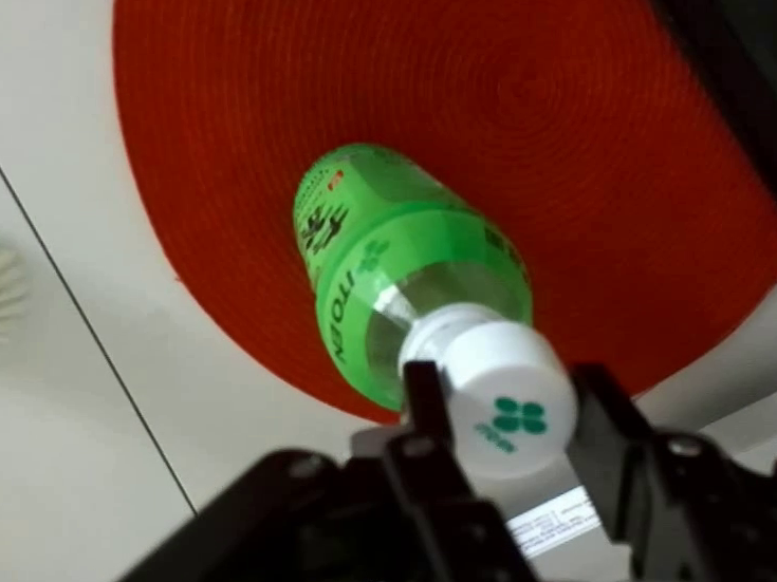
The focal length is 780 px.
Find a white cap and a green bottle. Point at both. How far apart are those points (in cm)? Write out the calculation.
White cap: at (505, 376), depth ≈ 16.2 cm
Green bottle: at (415, 270), depth ≈ 21.1 cm
Gap across the image ≈ 3.0 cm
Depth gap = 21.1 − 16.2 = 4.9 cm
Distance = √(gap across the image² + depth gap²) = √(3.0² + 4.9²) = 5.7 cm
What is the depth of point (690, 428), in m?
0.451
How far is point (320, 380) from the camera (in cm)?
40.5
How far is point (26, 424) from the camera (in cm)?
39.2
